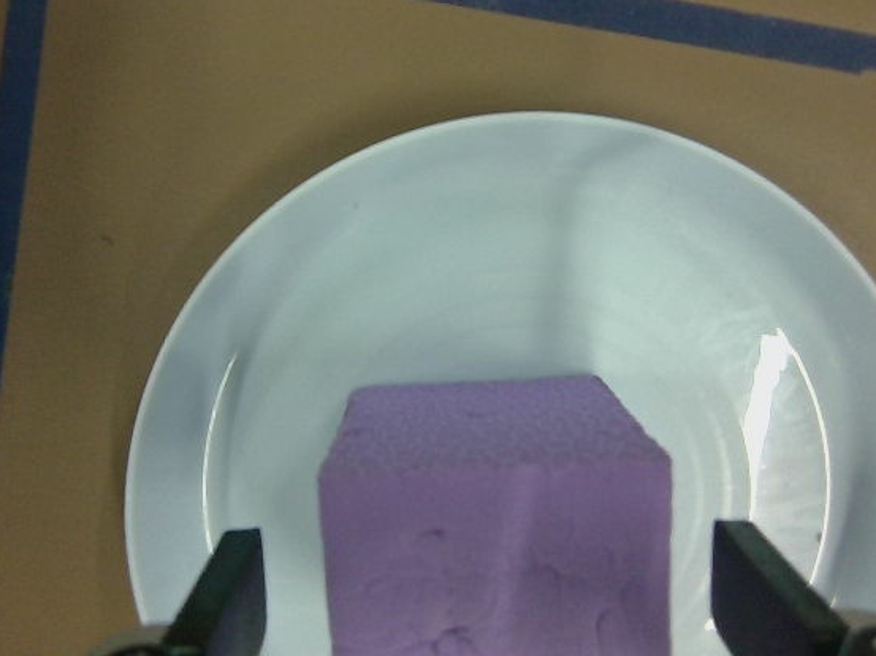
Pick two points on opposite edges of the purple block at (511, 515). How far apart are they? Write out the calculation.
Real size ≈ 6.9 cm
Opposite edges: (320, 515), (670, 515)
Size in pixels = 670 − 320 = 350 px
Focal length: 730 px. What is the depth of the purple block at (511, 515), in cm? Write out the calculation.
Distance = focal length × real size / size in pixels = 730 × 6.9 / 350 = 14.4 cm
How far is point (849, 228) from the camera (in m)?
0.192
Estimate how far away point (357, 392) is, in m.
0.194
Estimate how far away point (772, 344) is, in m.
0.195
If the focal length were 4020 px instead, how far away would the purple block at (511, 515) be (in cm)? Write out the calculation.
Distance = focal length × real size / size in pixels = 4020 × 6.9 / 350 = 79.3 cm
